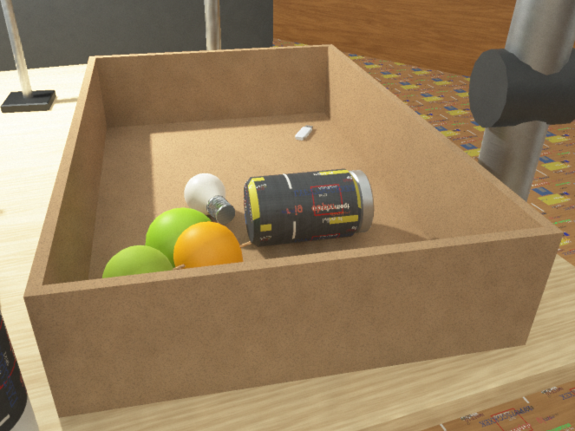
[request] From where this photo was taken, how far away is the bulb at (x=209, y=198)?
[A] 631 mm
[B] 144 mm
[C] 301 mm
[reply] A
[request] Of the jar at (x=307, y=206) and point (x=546, y=367), is the latter farther from the camera?
[A] Yes
[B] No
[reply] B
[request] For point (x=215, y=72) and point (x=363, y=284), whose distance to the camera is larger?
[A] point (x=215, y=72)
[B] point (x=363, y=284)
[reply] A
